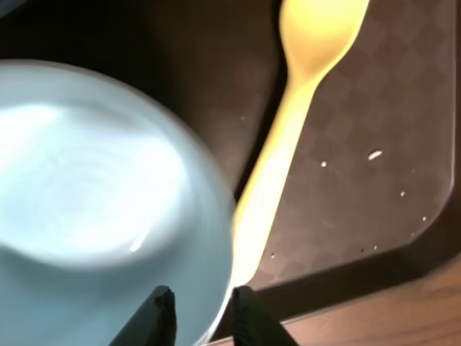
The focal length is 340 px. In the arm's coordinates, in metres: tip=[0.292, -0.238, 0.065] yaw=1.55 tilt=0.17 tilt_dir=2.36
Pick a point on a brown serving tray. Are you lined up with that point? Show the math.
Brown serving tray: pixel (386, 182)
Where the gripper would land: (182, 219)
Offset right in the picture: about 0.101 m
Offset up in the picture: about 0.009 m
Picture right, in the arm's axes = (cos(yaw), sin(yaw)) = (cos(1.55), sin(1.55)) = (0.021, 1.000)
Picture up, in the arm's axes = (-sin(yaw), cos(yaw)) = (-1.000, 0.021)
Move = offset right * picture right + offset up * picture up = 0.101 * (0.021, 1.000) + 0.009 * (-1.000, 0.021) = (-0.007, 0.101) m
Goal = tip + move = (0.292, -0.238) + (-0.007, 0.101) = (0.285, -0.137) m
Distance to move = sqrt((-0.007)^2 + 0.101^2) = 0.101 m
Lined up (within 0.02 m)? 0.101 >= 0.02, so no
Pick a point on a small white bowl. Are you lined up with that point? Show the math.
Small white bowl: pixel (41, 204)
Where the gripper would land: (182, 219)
Offset right in the picture: about -0.060 m
Offset up in the picture: about 0.006 m
Picture right, in the arm's axes = (cos(yaw), sin(yaw)) = (cos(1.55), sin(1.55)) = (0.021, 1.000)
Picture up, in the arm's axes = (-sin(yaw), cos(yaw)) = (-1.000, 0.021)
Move = offset right * picture right + offset up * picture up = -0.060 * (0.021, 1.000) + 0.006 * (-1.000, 0.021) = (-0.007, -0.060) m
Goal = tip + move = (0.292, -0.238) + (-0.007, -0.060) = (0.285, -0.298) m
Distance to move = sqrt((-0.007)^2 + (-0.060)^2) = 0.060 m
Lined up (within 0.02 m)? 0.060 >= 0.02, so no
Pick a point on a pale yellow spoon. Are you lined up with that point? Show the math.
Pale yellow spoon: pixel (291, 131)
Where the gripper would land: (182, 219)
Offset right in the picture: about 0.046 m
Offset up in the picture: about 0.037 m
Picture right, in the arm's axes = (cos(yaw), sin(yaw)) = (cos(1.55), sin(1.55)) = (0.021, 1.000)
Picture up, in the arm's axes = (-sin(yaw), cos(yaw)) = (-1.000, 0.021)
Move = offset right * picture right + offset up * picture up = 0.046 * (0.021, 1.000) + 0.037 * (-1.000, 0.021) = (-0.036, 0.047) m
Goal = tip + move = (0.292, -0.238) + (-0.036, 0.047) = (0.256, -0.191) m
Distance to move = sqrt((-0.036)^2 + 0.047^2) = 0.059 m
Lined up (within 0.02 m)? 0.059 >= 0.02, so no
